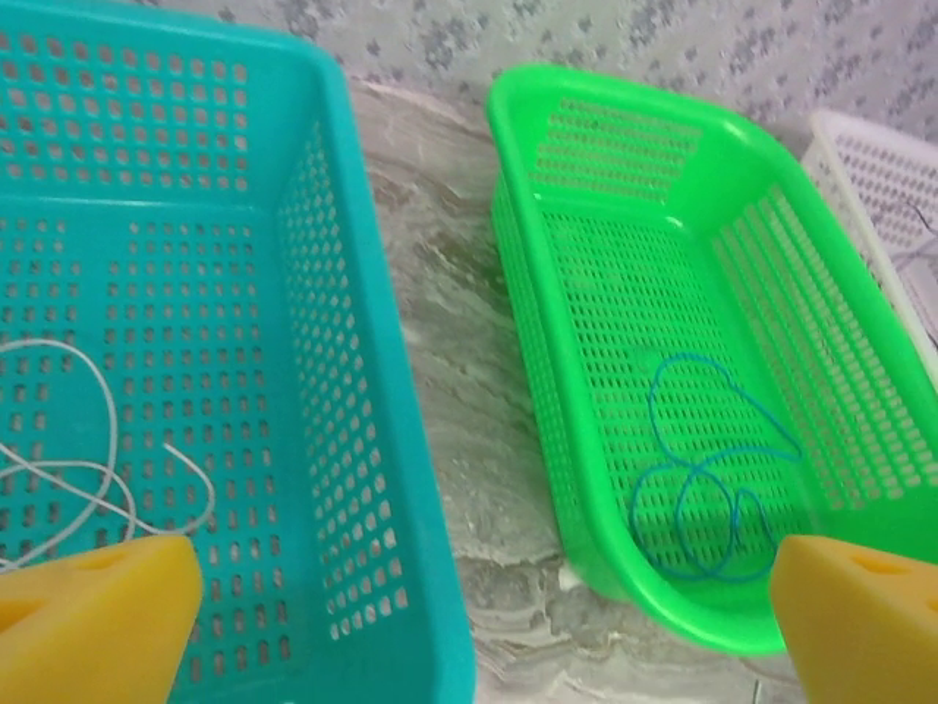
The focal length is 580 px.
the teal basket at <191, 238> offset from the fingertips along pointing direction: 0.270 meters
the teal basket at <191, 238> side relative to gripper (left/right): left
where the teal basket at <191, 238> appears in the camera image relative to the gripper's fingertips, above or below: above
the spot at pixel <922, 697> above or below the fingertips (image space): below
